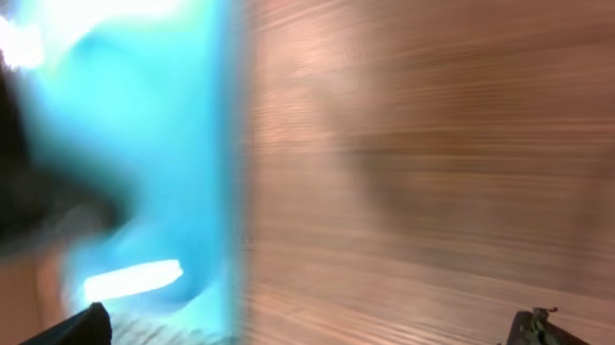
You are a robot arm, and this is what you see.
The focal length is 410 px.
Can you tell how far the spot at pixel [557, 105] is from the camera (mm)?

Roughly 219 mm.

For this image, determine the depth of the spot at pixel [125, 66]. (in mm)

About 121 mm.

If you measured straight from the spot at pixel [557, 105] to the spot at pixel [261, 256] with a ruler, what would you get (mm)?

~261 mm

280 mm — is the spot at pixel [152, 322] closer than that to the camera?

Yes

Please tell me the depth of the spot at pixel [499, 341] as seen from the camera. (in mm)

The depth is 250 mm.

